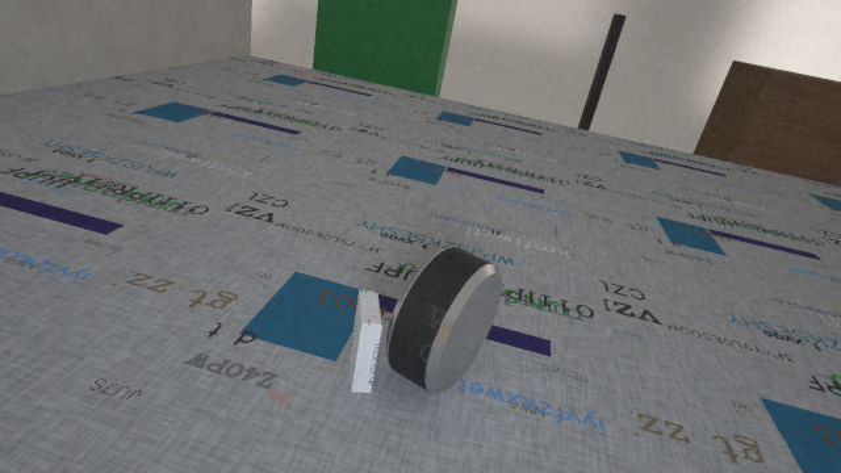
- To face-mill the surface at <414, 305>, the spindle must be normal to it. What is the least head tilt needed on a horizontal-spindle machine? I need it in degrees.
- 34 degrees.
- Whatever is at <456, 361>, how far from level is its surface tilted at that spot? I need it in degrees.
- 90 degrees.
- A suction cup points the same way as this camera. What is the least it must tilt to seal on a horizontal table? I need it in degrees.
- 64 degrees.
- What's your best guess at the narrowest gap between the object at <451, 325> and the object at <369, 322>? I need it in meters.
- 0.004 m.
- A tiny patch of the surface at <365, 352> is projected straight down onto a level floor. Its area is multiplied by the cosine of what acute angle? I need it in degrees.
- 90 degrees.
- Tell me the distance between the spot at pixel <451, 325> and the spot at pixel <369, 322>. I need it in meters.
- 0.046 m.
